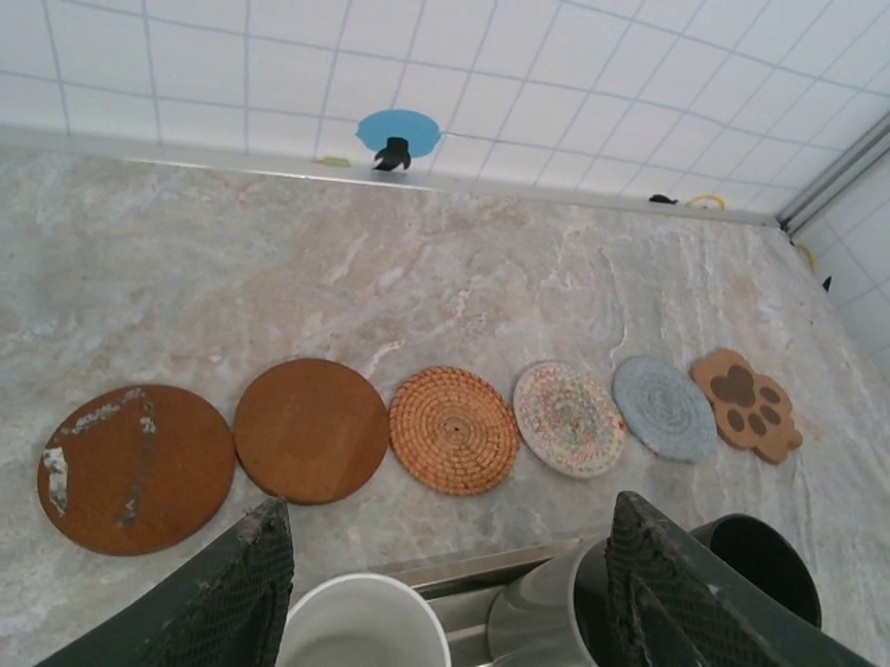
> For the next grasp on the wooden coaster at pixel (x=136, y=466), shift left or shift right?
The side of the gripper that the wooden coaster at pixel (x=136, y=466) is on is the left.
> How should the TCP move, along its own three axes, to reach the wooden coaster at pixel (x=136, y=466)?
The hand-frame displacement from the fingertips to the wooden coaster at pixel (x=136, y=466) is 7.6 inches left, 6.0 inches down and 7.5 inches forward.
